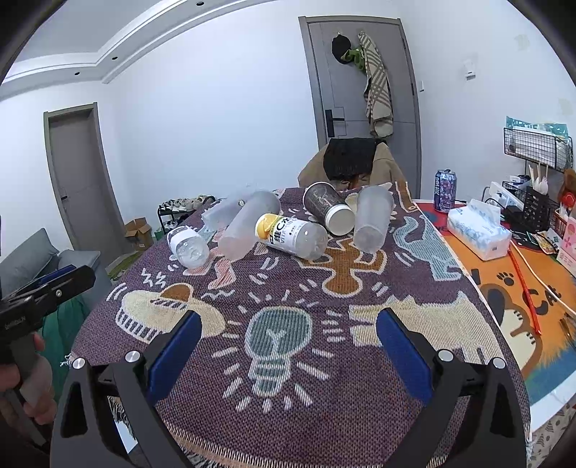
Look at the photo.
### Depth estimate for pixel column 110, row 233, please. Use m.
Looks like 2.111 m.

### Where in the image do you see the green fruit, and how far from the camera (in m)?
This photo doesn't show any green fruit.

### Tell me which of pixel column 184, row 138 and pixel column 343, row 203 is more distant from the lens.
Pixel column 184, row 138.

